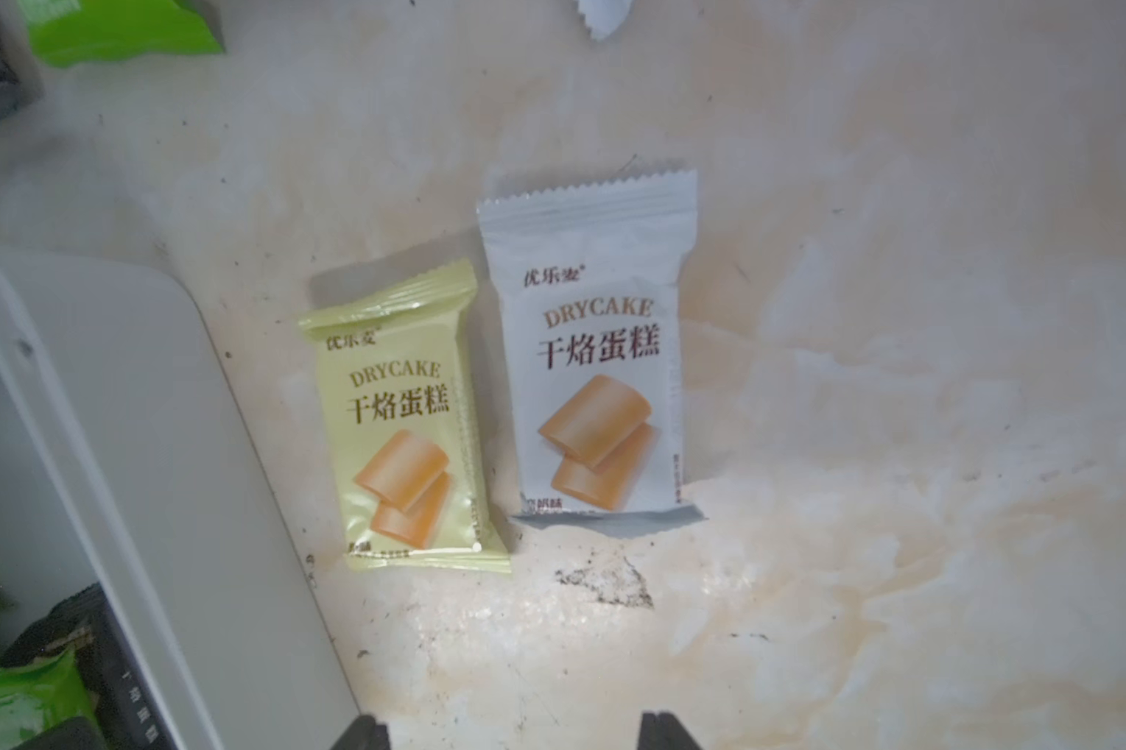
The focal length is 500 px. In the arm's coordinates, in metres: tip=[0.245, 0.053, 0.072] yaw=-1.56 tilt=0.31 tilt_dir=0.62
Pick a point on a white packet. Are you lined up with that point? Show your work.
White packet: pixel (588, 250)
Where the gripper would land: (556, 562)
Error right in the image ≈ 0.007 m
Error up in the image ≈ 0.085 m
Image right, in the arm's axes = (cos(yaw), sin(yaw)) = (cos(-1.56), sin(-1.56)) = (0.011, -1.000)
Image up, in the arm's axes = (-sin(yaw), cos(yaw)) = (1.000, 0.011)
Move = error right × image right + error up × image up = 0.007 × (0.011, -1.000) + 0.085 × (1.000, 0.011) = (0.085, -0.006) m
Goal = tip + move = (0.245, 0.053) + (0.085, -0.006) = (0.330, 0.047) m
Distance to move = √(0.085² + (-0.006)²) = 0.085 m
Lined up (within 0.02 m)? 0.085 ≥ 0.02, so no
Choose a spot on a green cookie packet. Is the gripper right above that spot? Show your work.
Green cookie packet: pixel (4, 706)
Where the gripper would land: (556, 562)
Error right in the image ≈ -0.183 m
Error up in the image ≈ -0.051 m
Image right, in the arm's axes = (cos(yaw), sin(yaw)) = (cos(-1.56), sin(-1.56)) = (0.011, -1.000)
Image up, in the arm's axes = (-sin(yaw), cos(yaw)) = (1.000, 0.011)
Move = error right × image right + error up × image up = -0.183 × (0.011, -1.000) + (-0.051) × (1.000, 0.011) = (-0.053, 0.182) m
Goal = tip + move = (0.245, 0.053) + (-0.053, 0.182) = (0.192, 0.235) m
Distance to move = √((-0.053)² + 0.182²) = 0.190 m
Lined up (within 0.02 m)? 0.190 ≥ 0.02, so no
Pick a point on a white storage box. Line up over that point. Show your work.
White storage box: pixel (37, 366)
Where the gripper would land: (556, 562)
Error right in the image ≈ -0.114 m
Error up in the image ≈ 0.059 m
Image right, in the arm's axes = (cos(yaw), sin(yaw)) = (cos(-1.56), sin(-1.56)) = (0.011, -1.000)
Image up, in the arm's axes = (-sin(yaw), cos(yaw)) = (1.000, 0.011)
Move = error right × image right + error up × image up = -0.114 × (0.011, -1.000) + 0.059 × (1.000, 0.011) = (0.058, 0.115) m
Goal = tip + move = (0.245, 0.053) + (0.058, 0.115) = (0.303, 0.168) m
Distance to move = √(0.058² + 0.115²) = 0.129 m
Lined up before moving (within 0.02 m)? 0.129 ≥ 0.02, so no
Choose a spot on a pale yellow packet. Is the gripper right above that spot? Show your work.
Pale yellow packet: pixel (391, 348)
Where the gripper would land: (556, 562)
Error right in the image ≈ -0.045 m
Error up in the image ≈ 0.061 m
Image right, in the arm's axes = (cos(yaw), sin(yaw)) = (cos(-1.56), sin(-1.56)) = (0.011, -1.000)
Image up, in the arm's axes = (-sin(yaw), cos(yaw)) = (1.000, 0.011)
Move = error right × image right + error up × image up = -0.045 × (0.011, -1.000) + 0.061 × (1.000, 0.011) = (0.061, 0.046) m
Goal = tip + move = (0.245, 0.053) + (0.061, 0.046) = (0.306, 0.099) m
Distance to move = √(0.061² + 0.046²) = 0.076 m
Lined up (within 0.02 m)? 0.076 ≥ 0.02, so no
